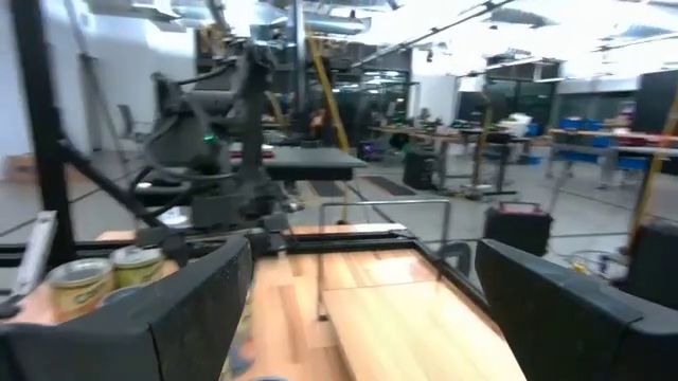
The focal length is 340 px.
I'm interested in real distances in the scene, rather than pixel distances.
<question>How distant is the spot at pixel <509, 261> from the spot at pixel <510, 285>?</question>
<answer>0.6 centimeters</answer>
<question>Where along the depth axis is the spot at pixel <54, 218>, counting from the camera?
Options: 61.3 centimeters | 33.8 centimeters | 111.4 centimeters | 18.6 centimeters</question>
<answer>61.3 centimeters</answer>
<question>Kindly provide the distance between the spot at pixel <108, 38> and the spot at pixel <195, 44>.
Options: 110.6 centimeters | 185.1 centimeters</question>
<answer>110.6 centimeters</answer>
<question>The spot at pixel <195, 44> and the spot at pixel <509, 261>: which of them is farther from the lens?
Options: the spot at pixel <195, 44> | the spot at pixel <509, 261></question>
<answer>the spot at pixel <195, 44></answer>
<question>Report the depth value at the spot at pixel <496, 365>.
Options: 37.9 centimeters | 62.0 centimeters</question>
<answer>37.9 centimeters</answer>
